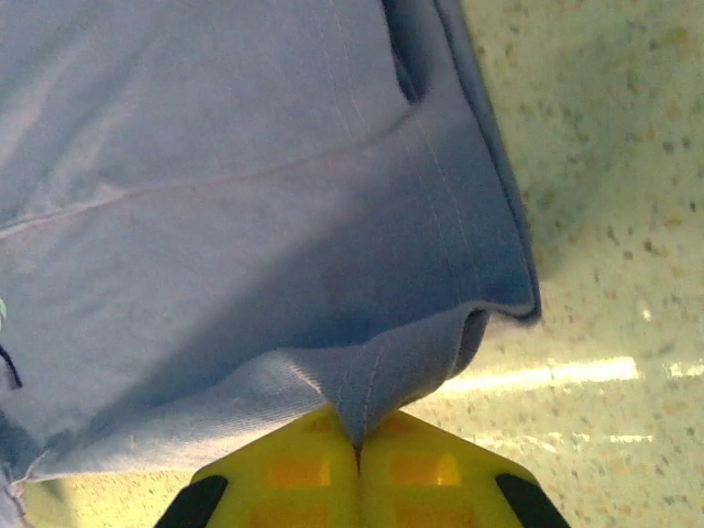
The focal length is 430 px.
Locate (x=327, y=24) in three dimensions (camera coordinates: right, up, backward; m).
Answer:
(-0.008, 0.070, -0.123)

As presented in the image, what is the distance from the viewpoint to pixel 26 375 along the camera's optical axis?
320 mm

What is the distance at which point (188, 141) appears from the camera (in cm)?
16.4

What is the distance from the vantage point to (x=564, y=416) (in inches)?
4.97

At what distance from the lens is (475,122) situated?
11.2 centimetres

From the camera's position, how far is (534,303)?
0.12m

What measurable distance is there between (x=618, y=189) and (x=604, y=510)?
0.10 metres

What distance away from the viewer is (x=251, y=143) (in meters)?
0.15

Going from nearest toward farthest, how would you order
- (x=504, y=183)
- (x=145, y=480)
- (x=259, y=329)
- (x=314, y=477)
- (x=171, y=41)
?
(x=314, y=477)
(x=504, y=183)
(x=171, y=41)
(x=259, y=329)
(x=145, y=480)

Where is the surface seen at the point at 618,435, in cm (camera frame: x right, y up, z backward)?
(7.5, -4.7, -12.0)

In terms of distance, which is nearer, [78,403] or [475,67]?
[475,67]

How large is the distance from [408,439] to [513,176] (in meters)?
0.07

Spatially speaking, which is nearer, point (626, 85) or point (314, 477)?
point (314, 477)

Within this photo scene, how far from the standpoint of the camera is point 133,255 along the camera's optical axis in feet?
0.67

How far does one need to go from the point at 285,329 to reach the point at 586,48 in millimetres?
132

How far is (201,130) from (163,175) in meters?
0.03

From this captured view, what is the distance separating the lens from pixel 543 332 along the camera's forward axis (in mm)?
121

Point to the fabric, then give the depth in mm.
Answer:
[253, 219], 160 mm
